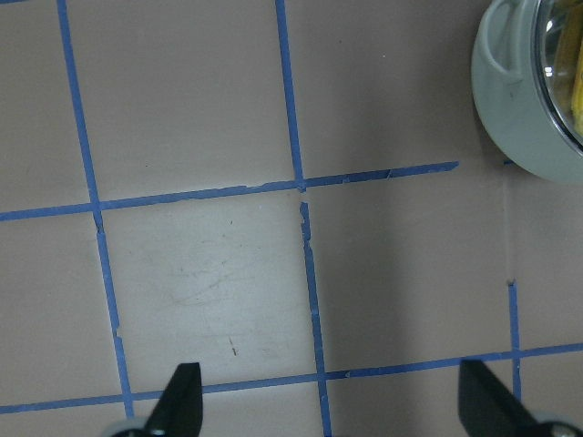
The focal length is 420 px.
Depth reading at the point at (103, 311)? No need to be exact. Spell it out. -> five hundred one millimetres
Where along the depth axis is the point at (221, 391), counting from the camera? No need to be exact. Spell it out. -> five hundred sixteen millimetres
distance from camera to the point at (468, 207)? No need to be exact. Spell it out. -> four hundred ninety-one millimetres
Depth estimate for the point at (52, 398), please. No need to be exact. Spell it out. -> five hundred fourteen millimetres
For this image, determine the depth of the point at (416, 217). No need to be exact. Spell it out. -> four hundred ninety-two millimetres
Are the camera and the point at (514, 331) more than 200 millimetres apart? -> yes
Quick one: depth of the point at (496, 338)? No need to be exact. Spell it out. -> five hundred twelve millimetres
